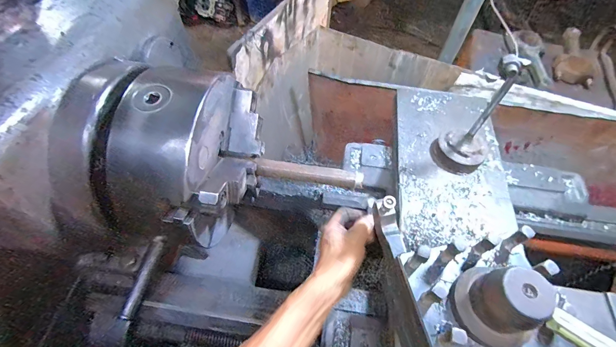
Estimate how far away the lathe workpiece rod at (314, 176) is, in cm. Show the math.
Opposite edges: (256, 166), (361, 181)
True size: about 13.9 cm
Size in the image = sqrt((361 - 256)^2 + (181 - 166)^2) = 106 px
Focal length: about 310 px
Distance = focal length * true size / size in the image = 310 * 13.9 / 106 = 40.7 cm
